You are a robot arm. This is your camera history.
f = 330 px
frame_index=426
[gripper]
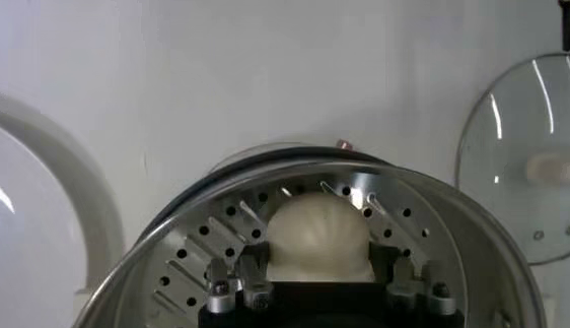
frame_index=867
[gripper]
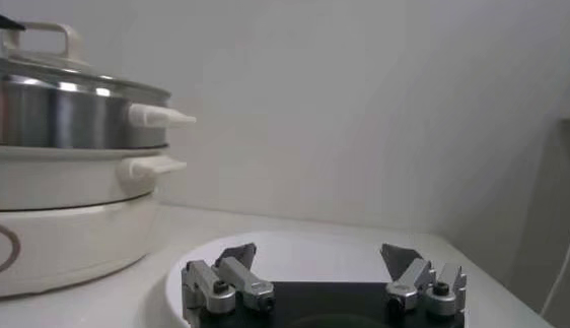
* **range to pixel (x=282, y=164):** 70.6 cm
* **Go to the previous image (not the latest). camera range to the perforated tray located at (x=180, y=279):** 25.4 cm
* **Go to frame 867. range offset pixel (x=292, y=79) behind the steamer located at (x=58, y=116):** 36.5 cm
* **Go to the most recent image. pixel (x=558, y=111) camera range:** 65.1 cm
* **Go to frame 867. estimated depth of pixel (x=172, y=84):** 70.4 cm
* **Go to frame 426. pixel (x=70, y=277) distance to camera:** 35.8 cm
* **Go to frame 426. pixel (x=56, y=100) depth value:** 34.3 cm
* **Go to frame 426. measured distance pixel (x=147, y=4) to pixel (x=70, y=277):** 29.3 cm
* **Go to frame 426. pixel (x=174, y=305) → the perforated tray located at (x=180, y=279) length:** 2.1 cm
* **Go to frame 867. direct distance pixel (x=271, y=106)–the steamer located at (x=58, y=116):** 42.3 cm
